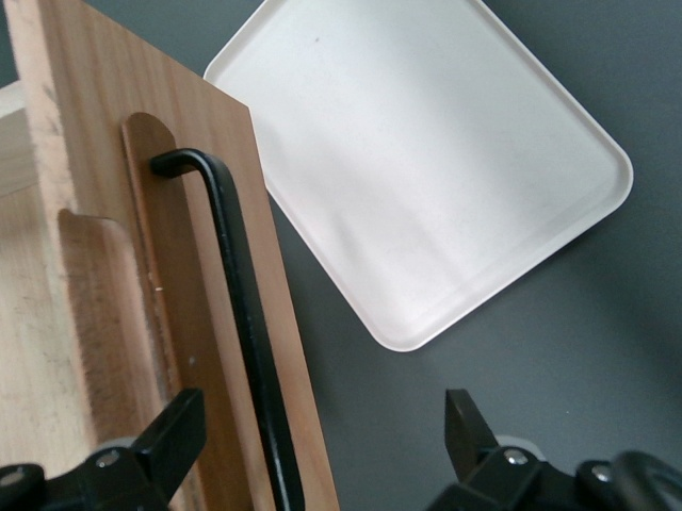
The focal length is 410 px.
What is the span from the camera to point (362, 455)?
0.42 metres

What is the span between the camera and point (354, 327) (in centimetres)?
42.2

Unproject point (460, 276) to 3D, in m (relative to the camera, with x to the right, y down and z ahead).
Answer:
(0.107, 0.019, 0.384)

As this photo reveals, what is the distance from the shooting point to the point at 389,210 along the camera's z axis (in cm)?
40.3

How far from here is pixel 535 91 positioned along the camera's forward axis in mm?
356

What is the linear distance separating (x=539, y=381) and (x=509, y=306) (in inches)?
2.86

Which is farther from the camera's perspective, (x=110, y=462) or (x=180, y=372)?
(x=180, y=372)

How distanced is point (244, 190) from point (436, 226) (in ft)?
0.66

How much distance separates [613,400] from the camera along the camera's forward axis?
1.147 ft

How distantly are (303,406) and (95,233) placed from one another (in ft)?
0.52

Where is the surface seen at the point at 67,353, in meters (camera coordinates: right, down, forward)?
(-0.186, 0.066, 0.272)

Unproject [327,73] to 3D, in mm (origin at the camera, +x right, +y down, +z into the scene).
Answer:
(-19, -186, 418)

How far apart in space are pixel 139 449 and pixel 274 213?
1.161 feet

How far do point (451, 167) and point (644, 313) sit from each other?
204 mm

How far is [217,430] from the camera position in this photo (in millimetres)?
170

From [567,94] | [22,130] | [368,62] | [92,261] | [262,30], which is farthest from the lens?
[262,30]

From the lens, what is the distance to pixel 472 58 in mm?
372

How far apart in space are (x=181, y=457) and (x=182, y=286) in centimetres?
7.1

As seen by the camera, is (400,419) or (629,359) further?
(400,419)

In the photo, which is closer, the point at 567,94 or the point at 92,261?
the point at 92,261

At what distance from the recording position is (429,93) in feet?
1.27

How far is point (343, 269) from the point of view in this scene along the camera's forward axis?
42.1 cm

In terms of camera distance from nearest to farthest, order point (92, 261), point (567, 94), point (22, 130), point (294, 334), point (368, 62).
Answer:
point (92, 261)
point (22, 130)
point (294, 334)
point (567, 94)
point (368, 62)
